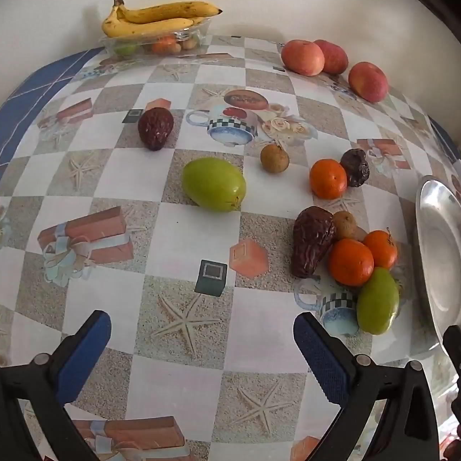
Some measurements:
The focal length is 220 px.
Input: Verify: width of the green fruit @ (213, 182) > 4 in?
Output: No
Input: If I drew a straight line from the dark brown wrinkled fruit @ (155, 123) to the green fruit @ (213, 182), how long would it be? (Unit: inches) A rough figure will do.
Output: 4 in
